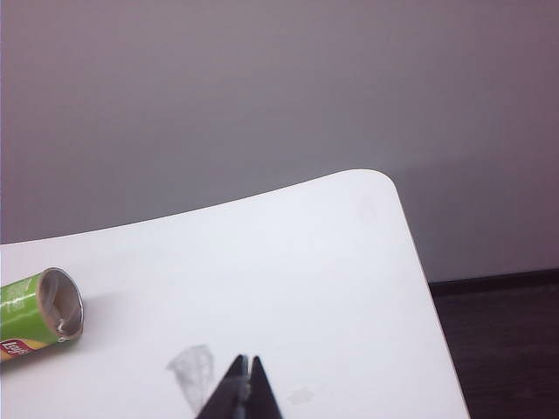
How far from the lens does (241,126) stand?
2.482 ft

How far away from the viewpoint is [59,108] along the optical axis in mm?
750

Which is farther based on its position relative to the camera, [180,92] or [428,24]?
[180,92]

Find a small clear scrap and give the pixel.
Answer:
[194,371]

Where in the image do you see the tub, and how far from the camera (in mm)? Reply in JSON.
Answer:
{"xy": [31, 322], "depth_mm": 345}

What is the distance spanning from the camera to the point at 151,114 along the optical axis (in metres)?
0.748

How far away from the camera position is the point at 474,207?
890mm

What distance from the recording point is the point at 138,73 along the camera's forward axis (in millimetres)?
695

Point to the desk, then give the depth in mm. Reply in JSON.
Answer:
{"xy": [306, 263], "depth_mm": 392}

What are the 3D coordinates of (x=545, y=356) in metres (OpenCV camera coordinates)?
(0.646, 0.367, 0.983)

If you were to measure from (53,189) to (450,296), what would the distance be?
107.3 cm

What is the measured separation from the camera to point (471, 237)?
37.93 inches

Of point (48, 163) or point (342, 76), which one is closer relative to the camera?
point (342, 76)

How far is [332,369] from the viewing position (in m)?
0.300

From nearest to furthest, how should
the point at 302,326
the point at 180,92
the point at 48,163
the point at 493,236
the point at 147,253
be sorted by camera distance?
the point at 302,326, the point at 147,253, the point at 180,92, the point at 48,163, the point at 493,236

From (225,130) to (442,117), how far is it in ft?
1.327

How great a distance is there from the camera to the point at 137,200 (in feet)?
2.956

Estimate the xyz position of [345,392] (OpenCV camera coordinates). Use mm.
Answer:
(44, 132, 285)

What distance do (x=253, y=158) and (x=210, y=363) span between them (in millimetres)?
530

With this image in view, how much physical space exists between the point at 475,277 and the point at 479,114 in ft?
1.680
